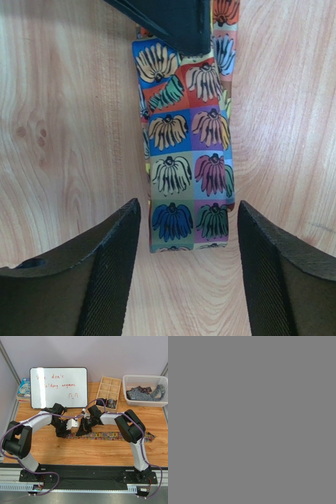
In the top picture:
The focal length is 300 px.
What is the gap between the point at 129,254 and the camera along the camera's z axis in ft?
0.400

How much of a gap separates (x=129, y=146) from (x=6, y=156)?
0.067 meters

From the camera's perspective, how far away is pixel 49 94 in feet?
0.514

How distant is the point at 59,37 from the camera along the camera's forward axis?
147mm

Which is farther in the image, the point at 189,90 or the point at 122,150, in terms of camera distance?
the point at 122,150

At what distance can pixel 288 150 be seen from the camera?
6.45 inches

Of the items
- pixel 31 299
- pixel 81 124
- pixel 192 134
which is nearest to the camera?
pixel 31 299

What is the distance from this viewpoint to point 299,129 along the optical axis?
0.159 metres

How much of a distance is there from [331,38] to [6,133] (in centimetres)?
17.2

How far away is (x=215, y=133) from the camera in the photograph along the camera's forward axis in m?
0.136

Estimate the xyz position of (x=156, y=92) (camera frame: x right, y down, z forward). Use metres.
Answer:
(-0.005, -0.035, 0.142)

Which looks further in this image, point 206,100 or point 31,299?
point 206,100

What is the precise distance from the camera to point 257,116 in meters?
0.158

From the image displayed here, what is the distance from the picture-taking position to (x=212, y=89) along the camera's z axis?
138 mm

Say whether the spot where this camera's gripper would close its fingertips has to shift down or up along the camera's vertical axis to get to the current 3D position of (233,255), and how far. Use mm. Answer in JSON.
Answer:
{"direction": "down", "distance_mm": 36}

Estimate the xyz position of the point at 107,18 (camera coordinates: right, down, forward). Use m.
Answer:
(-0.028, -0.070, 0.144)

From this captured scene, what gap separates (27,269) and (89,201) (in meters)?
0.108

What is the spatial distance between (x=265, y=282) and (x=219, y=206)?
0.163 ft

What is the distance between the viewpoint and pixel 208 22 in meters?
0.122

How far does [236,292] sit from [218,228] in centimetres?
8.7

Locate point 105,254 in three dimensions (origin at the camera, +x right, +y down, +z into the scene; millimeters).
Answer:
(-18, 25, 88)

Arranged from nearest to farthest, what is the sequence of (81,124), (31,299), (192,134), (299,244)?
1. (31,299)
2. (299,244)
3. (192,134)
4. (81,124)

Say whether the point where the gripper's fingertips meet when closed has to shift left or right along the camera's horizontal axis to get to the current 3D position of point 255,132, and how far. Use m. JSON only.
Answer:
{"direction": "right", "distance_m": 0.037}

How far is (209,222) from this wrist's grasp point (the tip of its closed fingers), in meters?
0.015

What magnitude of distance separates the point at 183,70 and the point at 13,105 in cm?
8.9

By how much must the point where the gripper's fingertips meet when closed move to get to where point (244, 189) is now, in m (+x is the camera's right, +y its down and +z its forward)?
(0.034, -0.008, 0.024)

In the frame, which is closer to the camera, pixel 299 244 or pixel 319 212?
pixel 299 244
